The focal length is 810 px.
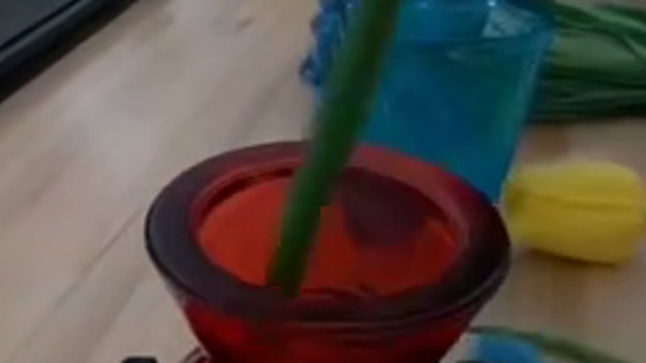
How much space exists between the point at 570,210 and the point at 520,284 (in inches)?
1.16

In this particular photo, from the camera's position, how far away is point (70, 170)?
34.1 centimetres

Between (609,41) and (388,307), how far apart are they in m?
0.400

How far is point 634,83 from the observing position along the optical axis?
1.301 feet

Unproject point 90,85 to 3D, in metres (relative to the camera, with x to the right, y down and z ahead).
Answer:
(-0.123, -0.050, 0.420)

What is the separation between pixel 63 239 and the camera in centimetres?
29.5

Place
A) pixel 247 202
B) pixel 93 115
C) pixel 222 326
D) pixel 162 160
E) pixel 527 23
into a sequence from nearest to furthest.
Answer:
pixel 222 326, pixel 247 202, pixel 527 23, pixel 162 160, pixel 93 115

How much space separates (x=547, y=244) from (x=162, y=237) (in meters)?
0.216

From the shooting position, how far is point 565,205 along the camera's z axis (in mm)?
278

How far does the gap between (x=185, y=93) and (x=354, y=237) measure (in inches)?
12.64

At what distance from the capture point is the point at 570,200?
277 mm

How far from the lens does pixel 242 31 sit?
49.2cm

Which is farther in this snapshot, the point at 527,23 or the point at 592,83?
the point at 592,83

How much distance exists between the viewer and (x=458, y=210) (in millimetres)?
97

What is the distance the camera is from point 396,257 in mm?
100

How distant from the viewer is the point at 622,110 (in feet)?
1.293

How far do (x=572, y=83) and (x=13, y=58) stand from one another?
0.913ft

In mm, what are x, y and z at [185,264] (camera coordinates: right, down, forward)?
(-15, 9, 86)

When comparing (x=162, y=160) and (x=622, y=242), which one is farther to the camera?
(x=162, y=160)

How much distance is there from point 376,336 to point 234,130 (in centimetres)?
30.1

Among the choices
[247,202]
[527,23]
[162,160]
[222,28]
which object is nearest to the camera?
[247,202]

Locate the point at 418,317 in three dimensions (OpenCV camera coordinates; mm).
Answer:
(9, 14, 80)

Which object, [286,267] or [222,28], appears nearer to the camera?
[286,267]
